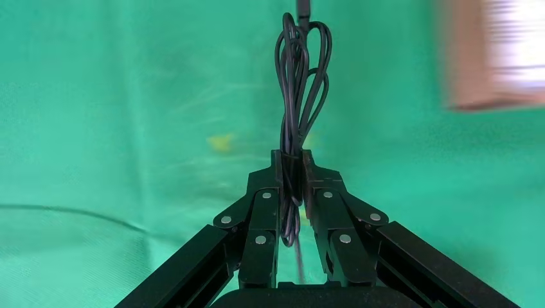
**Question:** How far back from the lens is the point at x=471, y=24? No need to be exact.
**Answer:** 9 inches from the camera.

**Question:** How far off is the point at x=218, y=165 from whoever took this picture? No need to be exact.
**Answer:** It's about 8 inches away.

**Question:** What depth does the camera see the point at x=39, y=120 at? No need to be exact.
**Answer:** The point at x=39, y=120 sits about 7 inches away.

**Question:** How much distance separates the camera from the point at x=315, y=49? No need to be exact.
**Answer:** That's 8 inches.

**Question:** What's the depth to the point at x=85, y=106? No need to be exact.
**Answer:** Maybe 8 inches.

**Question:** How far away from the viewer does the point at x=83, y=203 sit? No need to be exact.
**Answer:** 8 inches, roughly.

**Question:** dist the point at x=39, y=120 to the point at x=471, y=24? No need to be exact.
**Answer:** It comes to 13 inches.

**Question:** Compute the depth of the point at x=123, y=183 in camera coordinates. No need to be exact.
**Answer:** About 8 inches.

